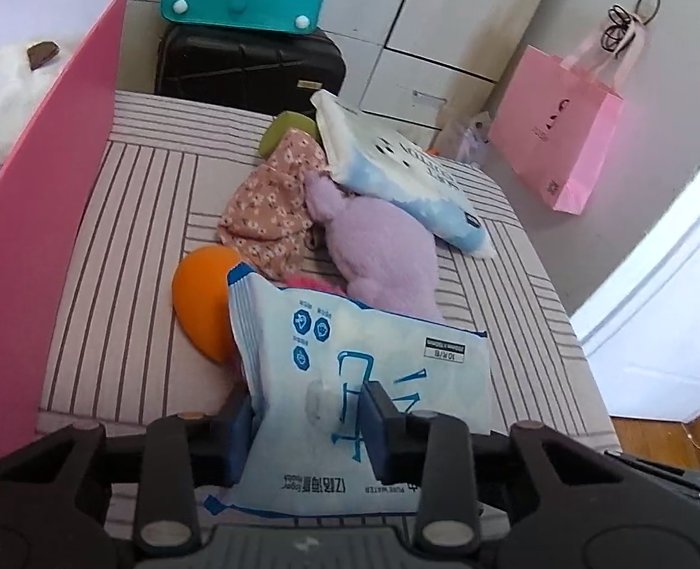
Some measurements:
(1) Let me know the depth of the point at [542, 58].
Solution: 894 millimeters.
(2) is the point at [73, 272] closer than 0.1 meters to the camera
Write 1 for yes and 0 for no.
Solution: 0
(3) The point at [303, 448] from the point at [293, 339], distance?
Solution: 36 millimeters.
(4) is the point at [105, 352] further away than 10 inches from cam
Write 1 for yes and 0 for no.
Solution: 0
